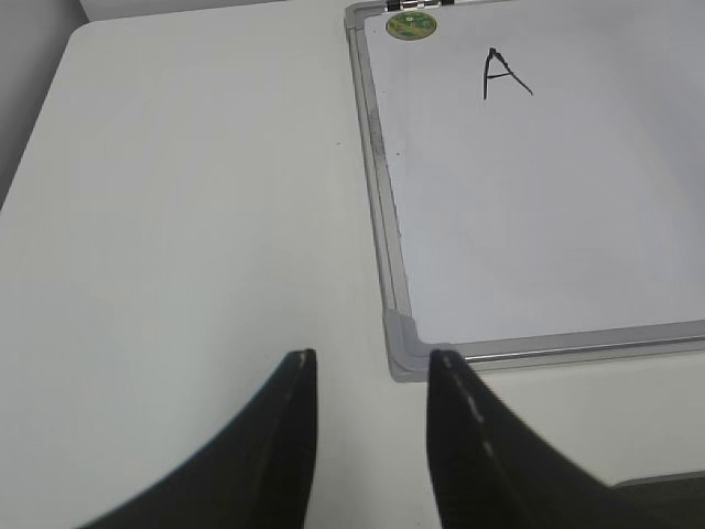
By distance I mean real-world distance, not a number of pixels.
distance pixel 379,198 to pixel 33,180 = 310 mm
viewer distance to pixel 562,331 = 366 mm
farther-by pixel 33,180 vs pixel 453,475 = 395 mm
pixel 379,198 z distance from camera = 448 mm
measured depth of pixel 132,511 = 64 mm
